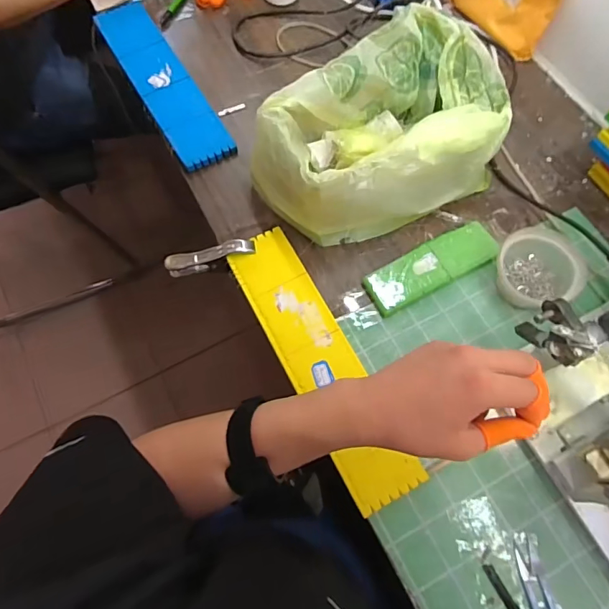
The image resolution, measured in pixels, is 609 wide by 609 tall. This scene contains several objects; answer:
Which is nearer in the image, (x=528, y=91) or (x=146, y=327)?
(x=528, y=91)

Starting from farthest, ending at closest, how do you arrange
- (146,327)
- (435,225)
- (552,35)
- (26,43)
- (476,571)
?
(146,327) > (26,43) > (552,35) > (435,225) > (476,571)

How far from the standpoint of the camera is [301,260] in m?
0.584

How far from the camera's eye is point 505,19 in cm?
70.8

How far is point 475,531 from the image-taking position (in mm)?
469

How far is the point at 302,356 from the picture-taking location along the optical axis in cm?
52.8

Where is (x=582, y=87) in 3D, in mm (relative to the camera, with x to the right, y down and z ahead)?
(426, -332, 696)

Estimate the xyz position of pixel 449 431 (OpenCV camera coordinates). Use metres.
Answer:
(0.102, 0.090, 0.322)

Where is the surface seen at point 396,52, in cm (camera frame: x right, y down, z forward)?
(11.8, -32.1, 57.9)

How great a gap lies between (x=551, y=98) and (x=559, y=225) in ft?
0.788

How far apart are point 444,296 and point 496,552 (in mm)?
287

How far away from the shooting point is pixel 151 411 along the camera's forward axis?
3.857 feet

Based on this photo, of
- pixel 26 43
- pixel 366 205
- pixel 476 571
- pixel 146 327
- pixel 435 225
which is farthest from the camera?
pixel 146 327

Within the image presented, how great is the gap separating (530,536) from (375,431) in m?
0.270

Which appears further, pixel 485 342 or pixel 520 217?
pixel 520 217

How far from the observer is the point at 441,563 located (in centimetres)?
46.1

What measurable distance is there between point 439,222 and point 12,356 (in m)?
1.157

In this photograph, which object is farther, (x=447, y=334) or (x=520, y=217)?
(x=520, y=217)

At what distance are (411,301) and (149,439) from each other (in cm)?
34.2

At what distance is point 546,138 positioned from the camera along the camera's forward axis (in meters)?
0.678

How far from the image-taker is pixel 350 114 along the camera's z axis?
1.947ft

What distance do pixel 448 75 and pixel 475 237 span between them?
206 millimetres

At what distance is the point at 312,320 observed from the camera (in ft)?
1.779
